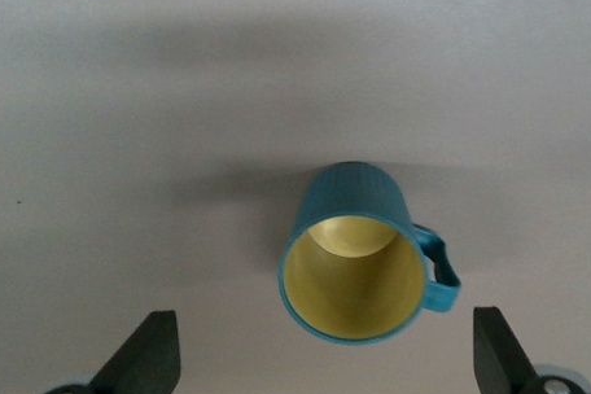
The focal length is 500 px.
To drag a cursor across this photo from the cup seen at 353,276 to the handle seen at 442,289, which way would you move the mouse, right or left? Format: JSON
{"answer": "right"}
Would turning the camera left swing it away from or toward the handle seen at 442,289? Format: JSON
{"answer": "away from"}
